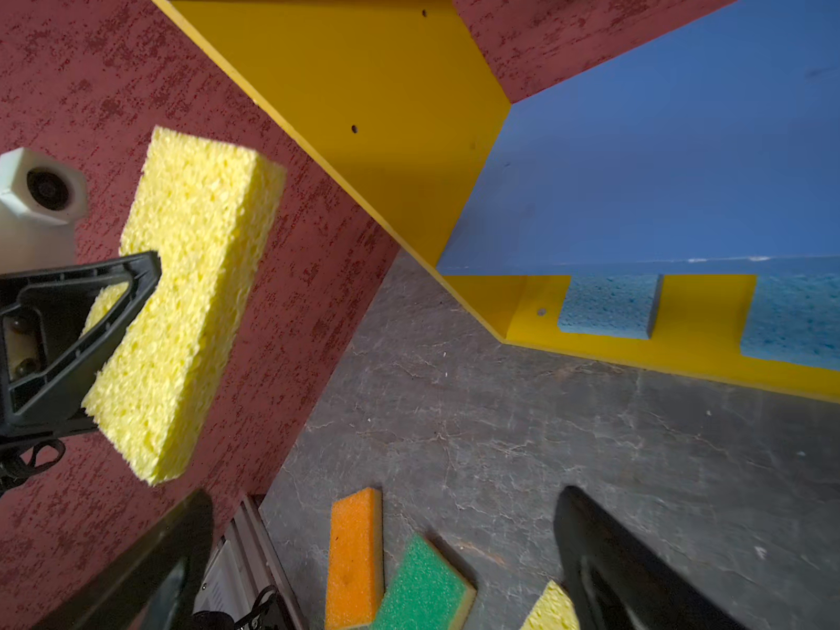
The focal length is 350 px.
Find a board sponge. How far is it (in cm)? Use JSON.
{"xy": [211, 187], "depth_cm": 13.1}
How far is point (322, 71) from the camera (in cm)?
25.8
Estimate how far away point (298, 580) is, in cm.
45.1
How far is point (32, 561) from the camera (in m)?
0.494
